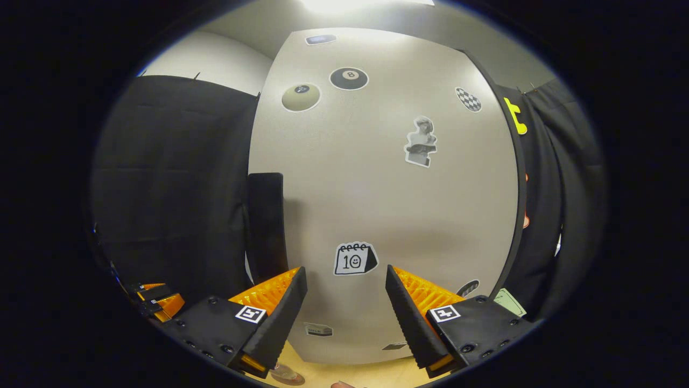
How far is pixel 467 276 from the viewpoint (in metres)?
0.18

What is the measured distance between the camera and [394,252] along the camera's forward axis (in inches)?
6.99

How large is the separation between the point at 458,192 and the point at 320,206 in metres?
0.17

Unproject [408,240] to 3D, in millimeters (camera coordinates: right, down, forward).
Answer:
(71, 54, 179)

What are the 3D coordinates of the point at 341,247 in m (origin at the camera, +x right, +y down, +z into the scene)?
(-0.005, 0.059, 0.176)

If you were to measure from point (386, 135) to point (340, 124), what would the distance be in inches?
2.16

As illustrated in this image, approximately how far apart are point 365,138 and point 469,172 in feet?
0.49

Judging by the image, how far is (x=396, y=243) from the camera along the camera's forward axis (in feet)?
0.58

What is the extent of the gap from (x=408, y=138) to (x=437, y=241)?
0.14m

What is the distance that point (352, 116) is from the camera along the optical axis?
181mm

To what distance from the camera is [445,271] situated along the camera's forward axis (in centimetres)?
17.9

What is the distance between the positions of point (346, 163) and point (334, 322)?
23.1cm

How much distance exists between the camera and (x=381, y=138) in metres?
0.18

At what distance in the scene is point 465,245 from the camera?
18.1 cm

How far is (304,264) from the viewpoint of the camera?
6.80 inches

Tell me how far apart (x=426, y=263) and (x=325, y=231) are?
0.13 m

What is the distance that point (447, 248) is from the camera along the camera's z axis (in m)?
0.18

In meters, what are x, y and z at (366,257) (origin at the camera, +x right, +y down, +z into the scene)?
(0.023, 0.074, 0.176)
